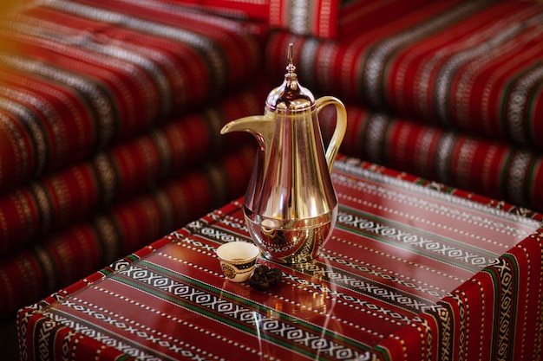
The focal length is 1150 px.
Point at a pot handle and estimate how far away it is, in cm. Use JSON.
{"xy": [338, 127], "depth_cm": 164.7}
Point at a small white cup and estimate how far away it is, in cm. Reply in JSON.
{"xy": [238, 260], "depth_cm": 155.4}
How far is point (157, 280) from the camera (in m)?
1.59
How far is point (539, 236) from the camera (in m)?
1.69
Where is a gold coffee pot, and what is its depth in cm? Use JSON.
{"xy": [291, 172], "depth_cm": 154.5}
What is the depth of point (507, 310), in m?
1.64
